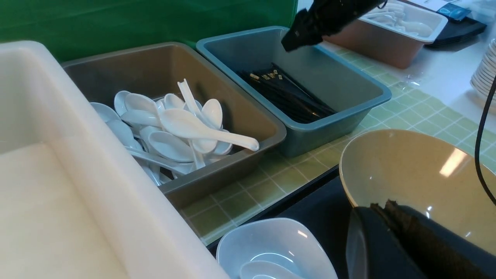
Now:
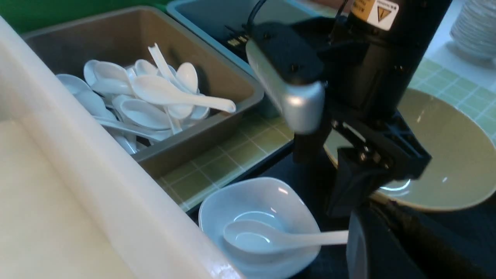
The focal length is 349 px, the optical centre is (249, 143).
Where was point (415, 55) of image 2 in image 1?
moved
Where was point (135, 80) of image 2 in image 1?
[163, 113]
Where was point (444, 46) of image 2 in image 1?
[464, 94]
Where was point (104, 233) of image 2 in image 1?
[122, 263]
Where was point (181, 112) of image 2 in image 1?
[205, 146]
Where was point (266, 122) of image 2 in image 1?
[286, 161]
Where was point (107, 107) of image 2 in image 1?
[134, 137]
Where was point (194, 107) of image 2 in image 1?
[218, 143]
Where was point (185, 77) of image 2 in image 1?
[210, 112]
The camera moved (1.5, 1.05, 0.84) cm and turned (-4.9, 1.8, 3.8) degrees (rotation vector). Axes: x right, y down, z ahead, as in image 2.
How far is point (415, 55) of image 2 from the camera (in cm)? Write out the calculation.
In image 1: it moved, so can't triangulate
Estimated depth ≈ 20.9 cm
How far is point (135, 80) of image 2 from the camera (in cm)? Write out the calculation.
In image 1: (163, 113)
Lens distortion: small
Without the rotation = (163, 113) rotated by (4.9, -1.8, -3.8) degrees = (147, 89)
Shift in x = 147 - 135 = 12 px
Pixels from centre = 147 - 249 = -102 px
Depth = (focal length × move right - pixels from centre × move ahead) / shift = (349 × 1.5 - (-102) × 0.84) / 12 = (523.5 - (-85.68)) / 12 = 609.18 / 12 = 50.8 cm
